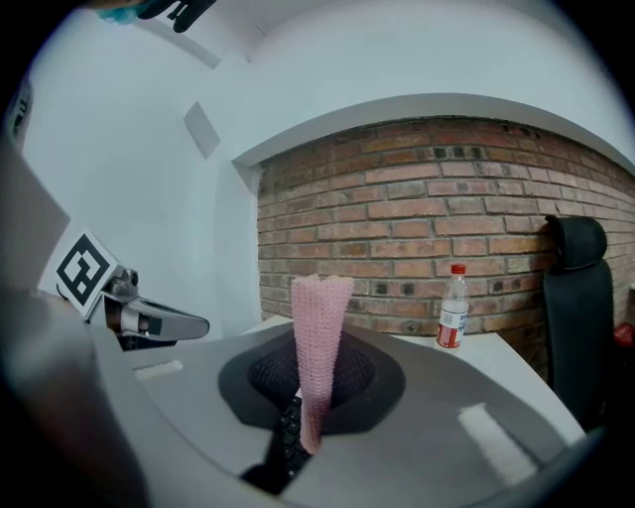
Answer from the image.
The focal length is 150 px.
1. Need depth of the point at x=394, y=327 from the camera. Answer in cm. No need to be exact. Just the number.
40
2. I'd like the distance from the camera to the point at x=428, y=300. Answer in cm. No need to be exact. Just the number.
36
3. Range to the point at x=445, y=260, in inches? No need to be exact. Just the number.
14
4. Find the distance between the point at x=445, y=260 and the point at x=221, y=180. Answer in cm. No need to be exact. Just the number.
82
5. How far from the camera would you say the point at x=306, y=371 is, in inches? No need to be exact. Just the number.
3
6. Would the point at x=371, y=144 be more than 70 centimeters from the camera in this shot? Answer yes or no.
no
